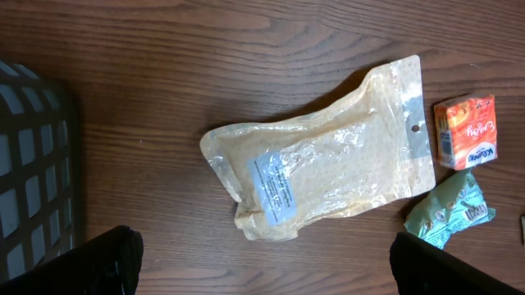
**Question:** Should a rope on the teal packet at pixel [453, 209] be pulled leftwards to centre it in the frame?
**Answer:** yes

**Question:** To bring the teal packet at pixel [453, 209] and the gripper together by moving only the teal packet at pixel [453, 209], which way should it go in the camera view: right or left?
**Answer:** left

